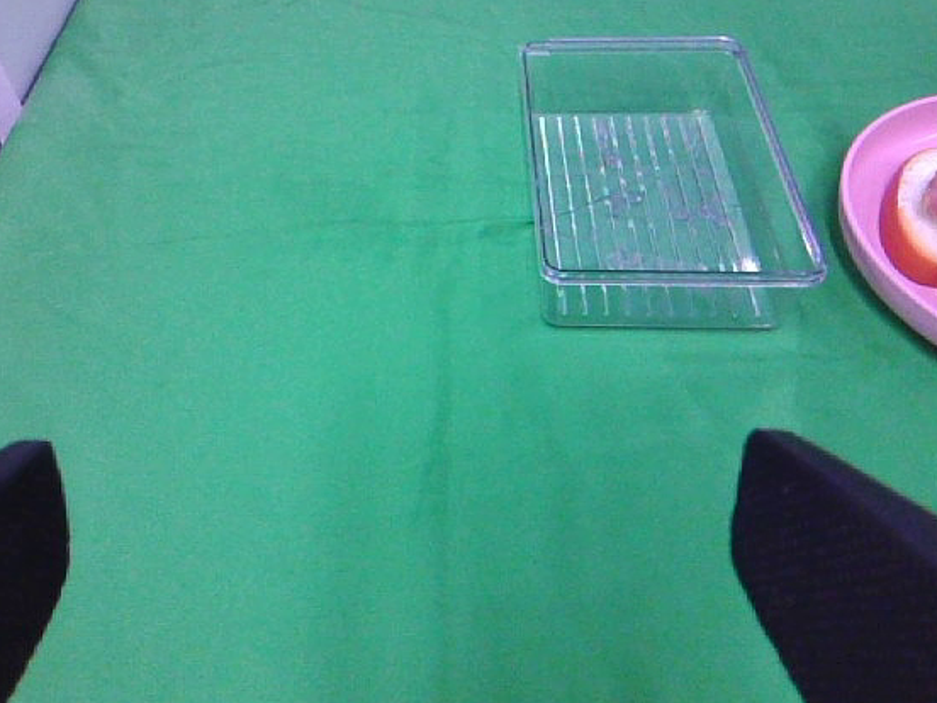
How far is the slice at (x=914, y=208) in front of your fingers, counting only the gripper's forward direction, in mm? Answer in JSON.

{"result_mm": 333}

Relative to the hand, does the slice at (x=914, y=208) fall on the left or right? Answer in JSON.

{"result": "right"}

